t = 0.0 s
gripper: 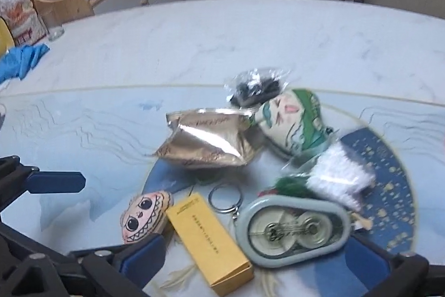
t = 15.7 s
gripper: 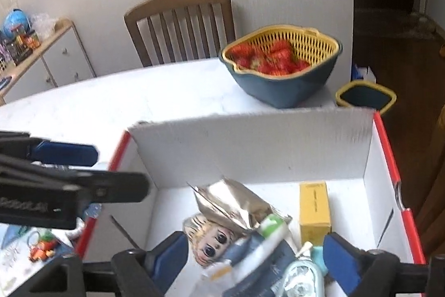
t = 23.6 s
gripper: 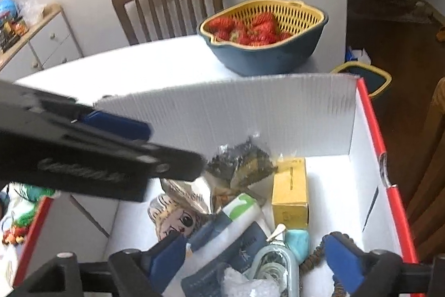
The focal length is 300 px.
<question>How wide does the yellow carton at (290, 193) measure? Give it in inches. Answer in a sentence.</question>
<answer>The true width of the yellow carton at (290, 193) is 1.2 in.</answer>
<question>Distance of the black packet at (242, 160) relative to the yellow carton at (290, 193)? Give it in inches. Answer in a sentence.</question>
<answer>The 3D distance between the yellow carton at (290, 193) and the black packet at (242, 160) comes to 2.0 in.</answer>
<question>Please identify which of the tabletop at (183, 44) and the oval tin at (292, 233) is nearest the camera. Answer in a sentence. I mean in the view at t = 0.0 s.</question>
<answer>From the camera's viewpoint, the closer of the tabletop at (183, 44) and the oval tin at (292, 233) is the oval tin.</answer>
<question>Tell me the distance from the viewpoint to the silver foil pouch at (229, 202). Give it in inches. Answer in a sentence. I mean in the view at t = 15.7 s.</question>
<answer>The silver foil pouch at (229, 202) is at a depth of 11.6 in.</answer>
